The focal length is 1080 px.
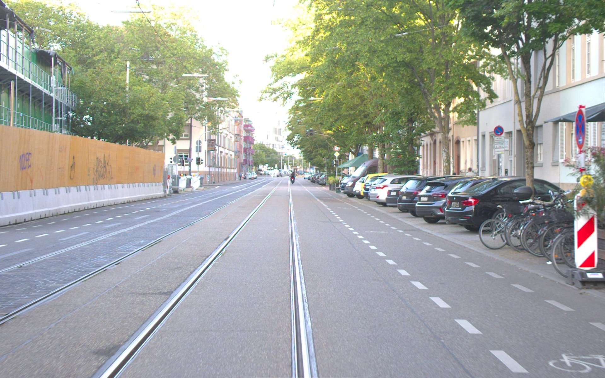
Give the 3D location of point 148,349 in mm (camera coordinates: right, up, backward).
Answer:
(-1343, -1440, -9542)

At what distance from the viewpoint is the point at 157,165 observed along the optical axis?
2590 inches

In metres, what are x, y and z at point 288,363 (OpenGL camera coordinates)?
(-0.10, -1.41, -8.61)

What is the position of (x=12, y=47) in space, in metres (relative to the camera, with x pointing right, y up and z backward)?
(-12.61, 6.00, -47.25)

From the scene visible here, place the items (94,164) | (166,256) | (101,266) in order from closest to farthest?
1. (101,266)
2. (166,256)
3. (94,164)

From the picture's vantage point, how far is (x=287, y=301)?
12.7m

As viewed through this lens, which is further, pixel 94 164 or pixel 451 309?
pixel 94 164

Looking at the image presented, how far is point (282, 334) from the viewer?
1020 cm

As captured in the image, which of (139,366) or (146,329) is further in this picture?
(146,329)

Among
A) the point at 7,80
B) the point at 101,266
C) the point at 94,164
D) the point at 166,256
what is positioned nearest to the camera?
the point at 101,266

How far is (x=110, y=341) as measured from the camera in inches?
381

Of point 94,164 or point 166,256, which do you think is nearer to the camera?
point 166,256

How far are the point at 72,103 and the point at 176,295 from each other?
61.5m

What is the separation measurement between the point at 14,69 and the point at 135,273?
3469 centimetres

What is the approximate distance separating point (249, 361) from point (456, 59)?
1268 inches

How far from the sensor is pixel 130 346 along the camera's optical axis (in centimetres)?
947

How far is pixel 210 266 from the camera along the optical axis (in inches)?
695

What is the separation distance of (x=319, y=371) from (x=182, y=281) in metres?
7.01

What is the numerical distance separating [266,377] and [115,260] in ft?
36.4

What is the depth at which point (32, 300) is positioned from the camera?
1292 centimetres

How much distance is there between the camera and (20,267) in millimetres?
17609

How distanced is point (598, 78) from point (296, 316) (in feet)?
94.4

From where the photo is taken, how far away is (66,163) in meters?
39.9
